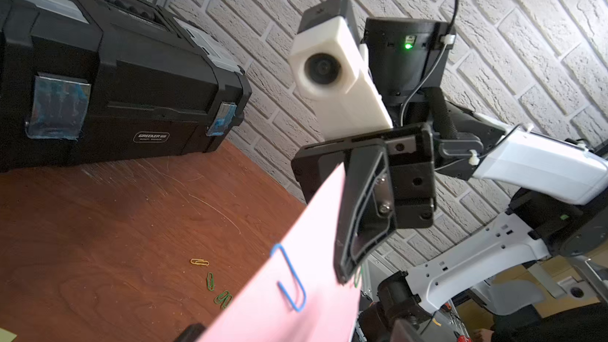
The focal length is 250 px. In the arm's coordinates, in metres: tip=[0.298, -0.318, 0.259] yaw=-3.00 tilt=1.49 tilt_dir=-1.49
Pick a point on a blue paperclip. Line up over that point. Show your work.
Blue paperclip: pixel (276, 247)
Going straight down, the gripper lands at: (297, 331)
Offset right in the picture: about -0.025 m
Offset up in the picture: about 0.012 m
Picture right, in the arm's axes = (cos(yaw), sin(yaw)) = (cos(-3.00), sin(-3.00)) = (-0.990, -0.141)
Picture up, in the arm's axes = (-sin(yaw), cos(yaw)) = (0.141, -0.990)
Move = offset right * picture right + offset up * picture up = -0.025 * (-0.990, -0.141) + 0.012 * (0.141, -0.990) = (0.026, -0.008) m
New position = tip + move = (0.298, -0.318) + (0.026, -0.008) = (0.324, -0.326) m
Distance to move = sqrt(0.026^2 + (-0.008)^2) = 0.027 m
Already lined up (within 0.02 m)? 0.027 >= 0.02, so no
